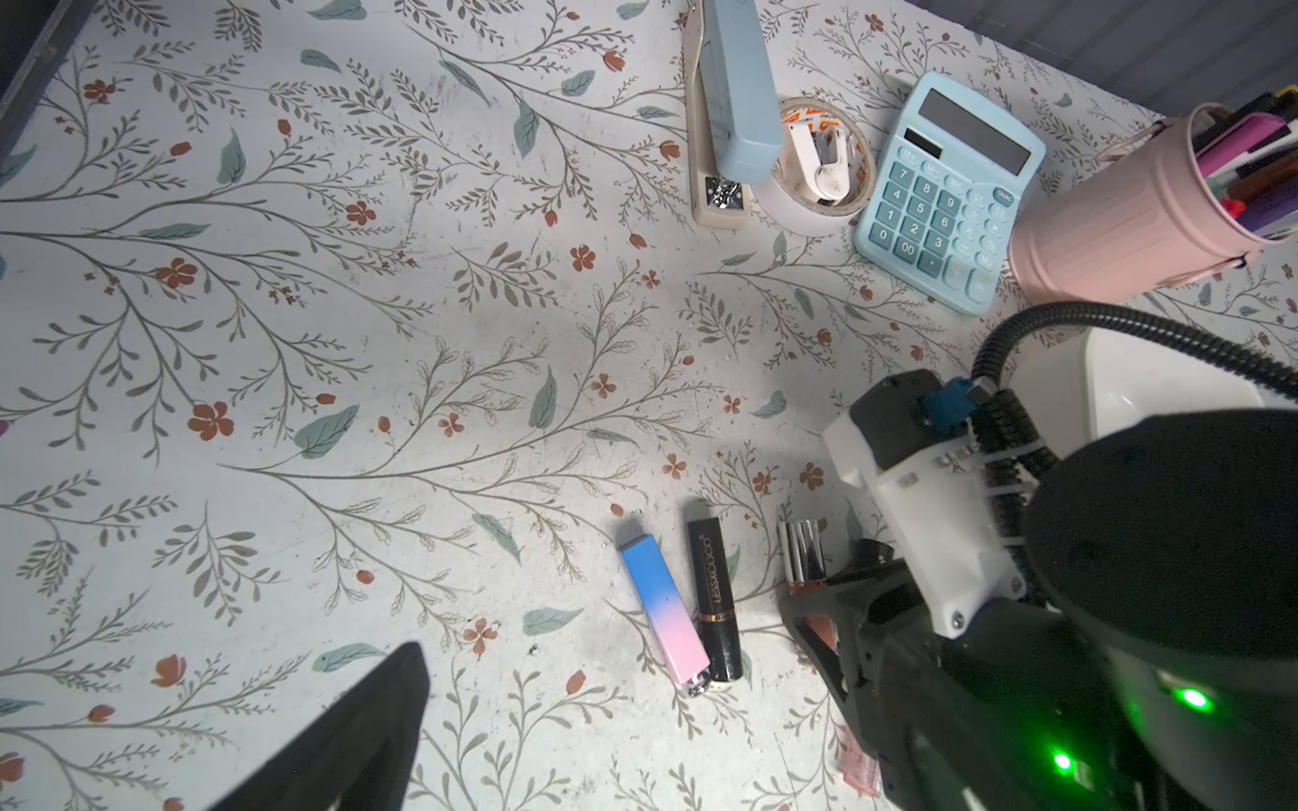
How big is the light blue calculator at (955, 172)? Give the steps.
True size ~ 15.5 cm
Edge pixels: (915, 287), (983, 96)
Size in the image = sqrt((983 - 915)**2 + (287 - 96)**2) = 203 px
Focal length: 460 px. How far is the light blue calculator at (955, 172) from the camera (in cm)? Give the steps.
Distance from the camera = focal length * true size / size in the image = 460 * 15.5 / 203 = 35.1 cm
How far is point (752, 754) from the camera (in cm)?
24.8
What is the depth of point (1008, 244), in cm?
38.2
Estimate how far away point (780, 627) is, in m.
0.27
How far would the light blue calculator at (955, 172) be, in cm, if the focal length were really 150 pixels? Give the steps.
Distance from the camera = focal length * true size / size in the image = 150 * 15.5 / 203 = 11.5 cm
